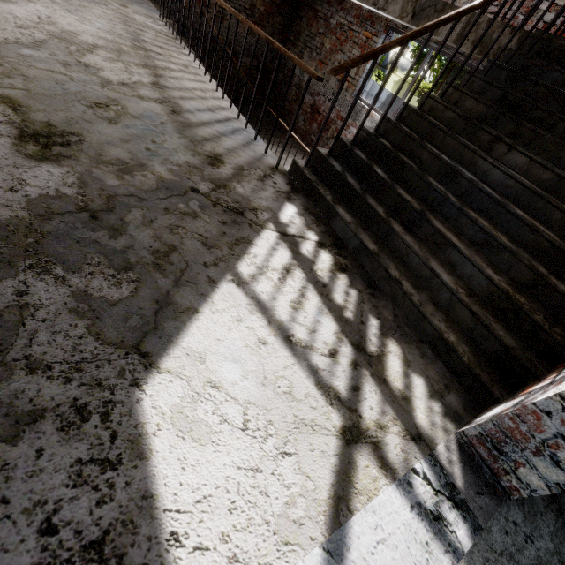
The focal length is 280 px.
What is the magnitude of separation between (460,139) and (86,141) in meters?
2.87

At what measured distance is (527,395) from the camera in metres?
1.31

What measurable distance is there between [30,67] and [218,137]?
5.04 ft

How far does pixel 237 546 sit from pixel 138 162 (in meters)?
2.15

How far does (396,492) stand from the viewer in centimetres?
112

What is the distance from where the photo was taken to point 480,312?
173 cm

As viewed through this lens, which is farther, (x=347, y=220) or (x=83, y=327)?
(x=347, y=220)

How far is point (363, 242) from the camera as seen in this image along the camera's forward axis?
2.09 metres

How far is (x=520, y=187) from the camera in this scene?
2.10 m

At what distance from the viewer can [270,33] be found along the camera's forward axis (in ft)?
27.2

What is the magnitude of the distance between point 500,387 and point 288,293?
1.28 metres

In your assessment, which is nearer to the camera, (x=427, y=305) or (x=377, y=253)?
(x=427, y=305)

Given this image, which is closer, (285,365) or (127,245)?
(285,365)

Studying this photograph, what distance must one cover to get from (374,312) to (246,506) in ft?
4.13

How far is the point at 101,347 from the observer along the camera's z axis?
1.08m

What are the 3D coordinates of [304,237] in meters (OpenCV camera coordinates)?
(0.16, -0.34, 2.11)

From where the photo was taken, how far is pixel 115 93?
100 inches

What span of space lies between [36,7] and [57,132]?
2.96 meters

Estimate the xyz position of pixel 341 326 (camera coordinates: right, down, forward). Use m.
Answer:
(0.34, 0.25, 1.62)

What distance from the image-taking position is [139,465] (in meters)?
0.89

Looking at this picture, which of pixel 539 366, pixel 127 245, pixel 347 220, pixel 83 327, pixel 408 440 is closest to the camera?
pixel 83 327

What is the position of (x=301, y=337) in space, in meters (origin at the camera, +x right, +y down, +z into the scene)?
(0.10, 0.29, 1.46)

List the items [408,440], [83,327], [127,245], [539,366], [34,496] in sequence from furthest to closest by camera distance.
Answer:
[539,366]
[127,245]
[408,440]
[83,327]
[34,496]
